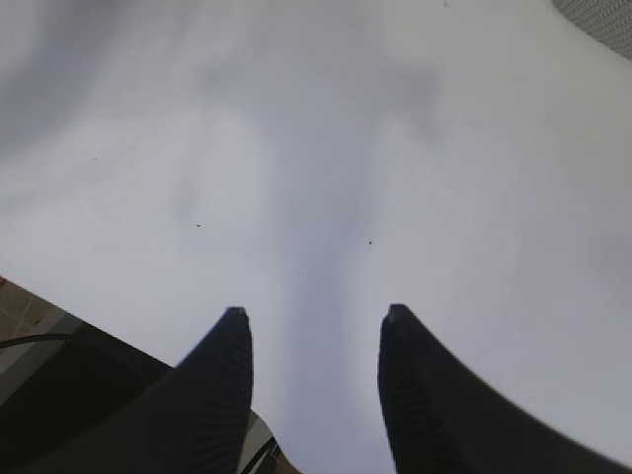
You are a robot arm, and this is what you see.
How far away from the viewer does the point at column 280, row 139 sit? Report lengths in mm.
362 millimeters
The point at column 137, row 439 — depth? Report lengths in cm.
7 centimeters
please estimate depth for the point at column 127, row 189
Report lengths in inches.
15 inches
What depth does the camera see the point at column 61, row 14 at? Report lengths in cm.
37 centimeters
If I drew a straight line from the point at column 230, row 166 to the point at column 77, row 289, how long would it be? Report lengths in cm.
15 centimeters
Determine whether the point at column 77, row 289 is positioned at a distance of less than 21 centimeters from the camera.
Nope
